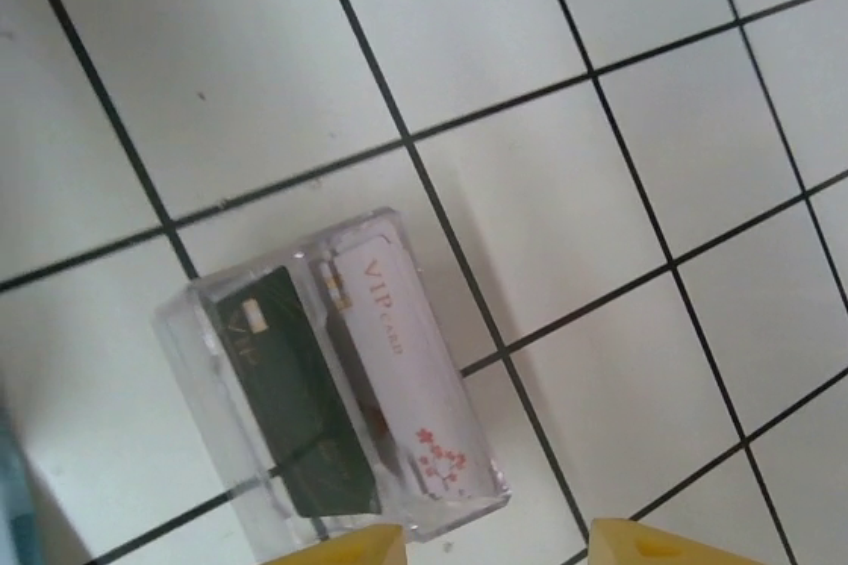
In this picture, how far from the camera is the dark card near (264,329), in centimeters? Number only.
19.8
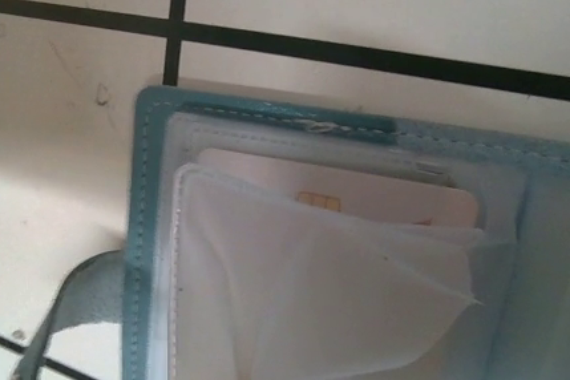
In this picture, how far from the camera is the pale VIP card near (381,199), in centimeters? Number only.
10.3
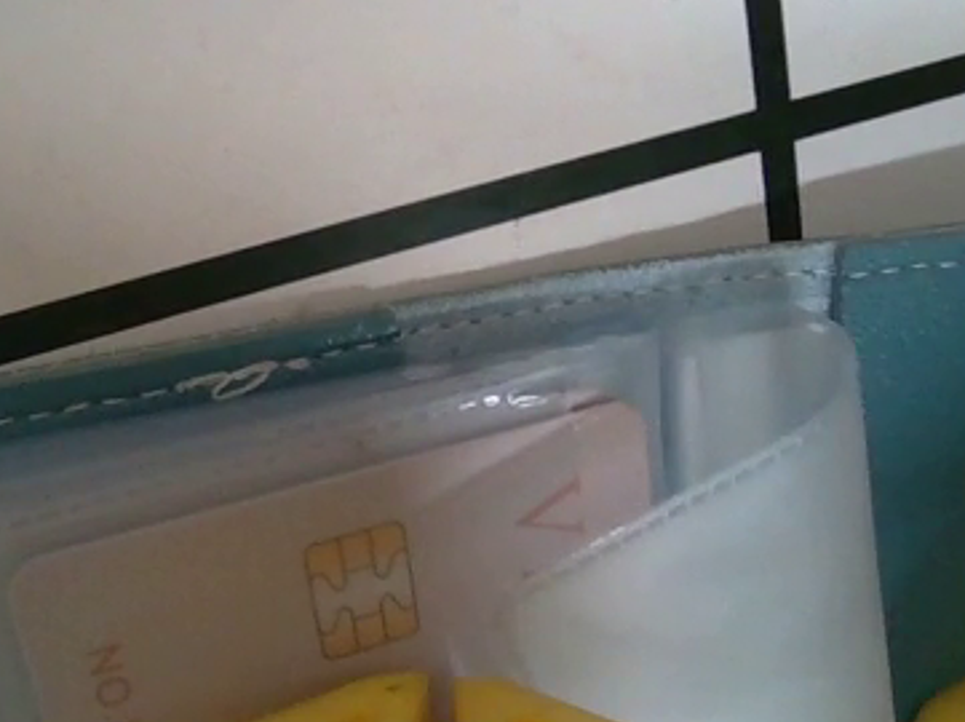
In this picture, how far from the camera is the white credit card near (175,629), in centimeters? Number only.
8.4
